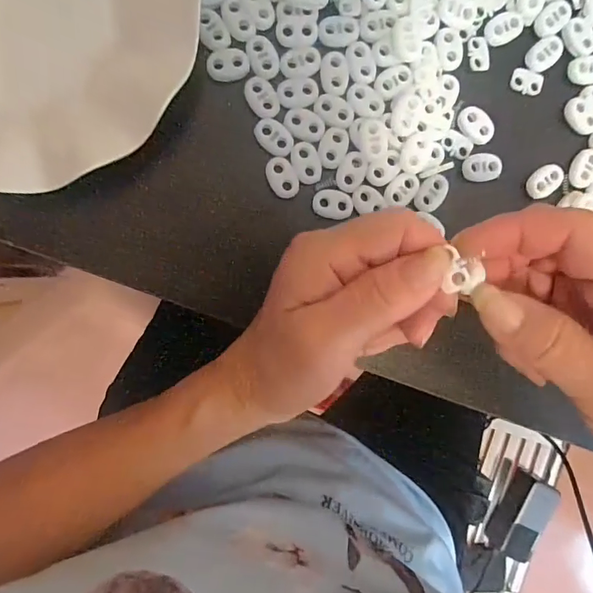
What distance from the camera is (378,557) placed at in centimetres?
26.2

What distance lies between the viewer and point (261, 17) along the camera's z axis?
0.230 m

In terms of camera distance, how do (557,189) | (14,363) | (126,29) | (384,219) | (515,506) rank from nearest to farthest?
(384,219) < (126,29) < (557,189) < (515,506) < (14,363)

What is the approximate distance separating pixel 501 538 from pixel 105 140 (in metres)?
0.804

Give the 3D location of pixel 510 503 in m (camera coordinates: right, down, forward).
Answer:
(0.351, 0.338, 0.711)

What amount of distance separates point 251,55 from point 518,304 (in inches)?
7.15

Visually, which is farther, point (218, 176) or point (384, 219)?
point (218, 176)

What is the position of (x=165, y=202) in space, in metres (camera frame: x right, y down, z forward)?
(-0.069, -0.050, 0.230)

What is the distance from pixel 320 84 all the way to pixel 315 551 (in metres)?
0.257

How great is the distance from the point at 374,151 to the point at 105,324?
88.7 cm

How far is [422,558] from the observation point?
308 mm

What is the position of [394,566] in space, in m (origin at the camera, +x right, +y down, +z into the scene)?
(0.059, 0.162, 0.260)

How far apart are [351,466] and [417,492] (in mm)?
117

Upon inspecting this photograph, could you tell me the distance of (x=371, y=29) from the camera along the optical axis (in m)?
0.238

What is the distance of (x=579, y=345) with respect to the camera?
0.518ft

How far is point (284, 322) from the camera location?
0.563 ft

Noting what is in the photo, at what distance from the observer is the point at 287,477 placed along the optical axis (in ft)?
0.980

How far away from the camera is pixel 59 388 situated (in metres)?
0.934

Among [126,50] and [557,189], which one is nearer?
[126,50]

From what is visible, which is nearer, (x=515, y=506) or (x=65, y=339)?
(x=515, y=506)

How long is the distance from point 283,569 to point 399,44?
0.908 feet

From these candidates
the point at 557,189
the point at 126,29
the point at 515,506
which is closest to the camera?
the point at 126,29

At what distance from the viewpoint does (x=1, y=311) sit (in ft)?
2.526
